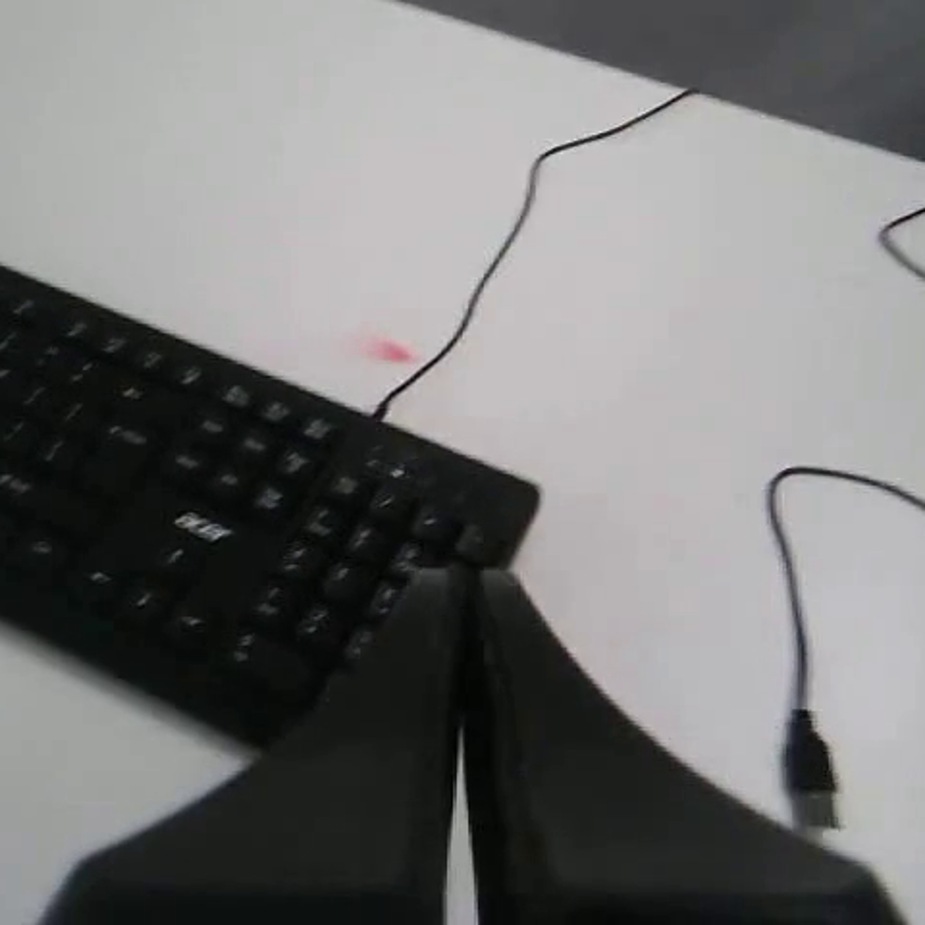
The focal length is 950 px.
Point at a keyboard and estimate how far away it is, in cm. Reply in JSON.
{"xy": [147, 502], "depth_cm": 37.3}
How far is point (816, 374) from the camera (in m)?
0.469
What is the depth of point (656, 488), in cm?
42.1
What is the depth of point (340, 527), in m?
0.370
